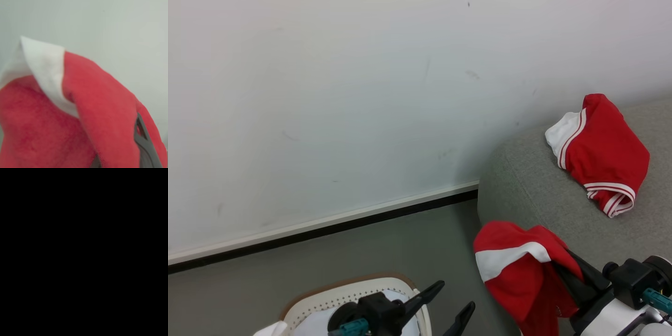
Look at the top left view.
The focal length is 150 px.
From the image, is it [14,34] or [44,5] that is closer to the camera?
[44,5]

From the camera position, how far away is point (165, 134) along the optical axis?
0.594 metres

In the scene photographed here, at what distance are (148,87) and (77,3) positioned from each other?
1.385ft

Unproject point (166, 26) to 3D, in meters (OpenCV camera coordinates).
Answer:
(0.270, -0.198, 0.481)

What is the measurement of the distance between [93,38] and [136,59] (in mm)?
194

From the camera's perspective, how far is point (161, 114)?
1.894ft

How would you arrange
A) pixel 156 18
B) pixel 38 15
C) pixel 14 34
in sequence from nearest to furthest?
pixel 156 18 < pixel 38 15 < pixel 14 34

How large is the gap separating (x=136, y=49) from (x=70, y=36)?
29.1 cm

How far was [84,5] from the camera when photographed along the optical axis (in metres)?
0.631

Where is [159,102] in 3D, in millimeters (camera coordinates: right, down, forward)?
(303, 69, 567)

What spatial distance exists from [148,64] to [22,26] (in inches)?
24.27

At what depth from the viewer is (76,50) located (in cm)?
71.4

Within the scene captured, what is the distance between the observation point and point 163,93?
548 millimetres

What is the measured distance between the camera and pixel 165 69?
52.0 cm

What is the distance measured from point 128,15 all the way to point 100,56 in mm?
193

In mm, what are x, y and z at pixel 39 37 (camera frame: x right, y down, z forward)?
(-193, -207, 806)

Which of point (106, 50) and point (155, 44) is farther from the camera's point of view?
point (106, 50)

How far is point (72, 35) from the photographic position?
0.703 m

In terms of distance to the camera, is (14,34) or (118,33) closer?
(118,33)

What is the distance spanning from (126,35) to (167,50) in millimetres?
159

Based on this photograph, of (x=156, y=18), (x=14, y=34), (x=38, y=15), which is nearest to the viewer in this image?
(x=156, y=18)

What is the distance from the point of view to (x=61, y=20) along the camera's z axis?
71.0cm

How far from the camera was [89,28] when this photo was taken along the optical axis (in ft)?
2.131
